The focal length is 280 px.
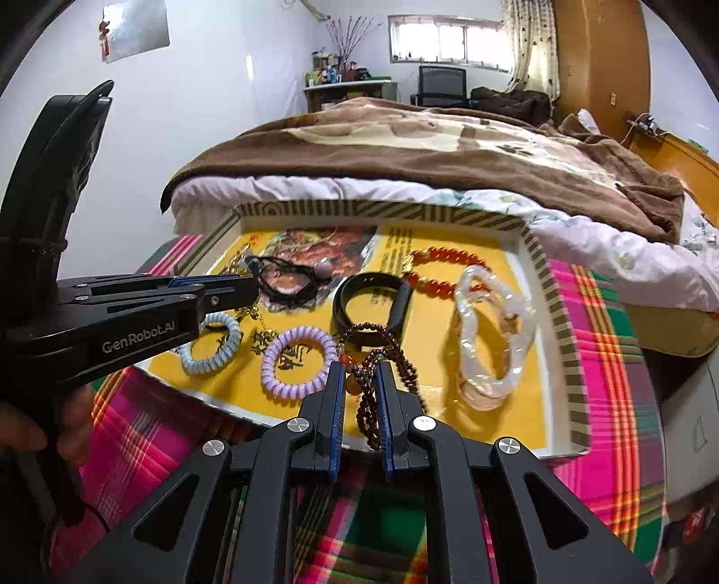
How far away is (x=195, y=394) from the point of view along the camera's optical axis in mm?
164

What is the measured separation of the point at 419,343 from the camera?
0.182m

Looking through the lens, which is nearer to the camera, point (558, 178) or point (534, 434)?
point (534, 434)

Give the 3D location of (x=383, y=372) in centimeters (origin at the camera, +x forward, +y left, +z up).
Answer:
(11.0, -1.1, -2.9)

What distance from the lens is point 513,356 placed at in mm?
133

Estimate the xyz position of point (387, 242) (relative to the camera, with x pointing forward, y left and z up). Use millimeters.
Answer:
(270, -29, 59)

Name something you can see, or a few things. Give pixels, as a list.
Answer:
- clear plastic packet [492, 332]
- dark brown bead strand [366, 391]
- blue coil tie [211, 343]
- purple coil tie [299, 361]
- plaid cloth [597, 359]

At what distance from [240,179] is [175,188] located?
257 millimetres

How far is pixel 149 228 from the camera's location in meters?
1.072

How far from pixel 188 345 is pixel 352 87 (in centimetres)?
259.3

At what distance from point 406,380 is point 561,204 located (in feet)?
1.917

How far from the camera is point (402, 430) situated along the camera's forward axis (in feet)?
0.252

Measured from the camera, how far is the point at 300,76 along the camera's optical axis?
1.784 metres

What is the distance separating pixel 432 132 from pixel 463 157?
0.958 feet

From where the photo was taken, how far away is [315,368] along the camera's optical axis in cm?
17.4

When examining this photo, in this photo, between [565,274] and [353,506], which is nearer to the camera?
[353,506]

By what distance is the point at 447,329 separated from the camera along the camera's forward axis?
0.617ft

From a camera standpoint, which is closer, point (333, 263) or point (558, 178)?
point (333, 263)
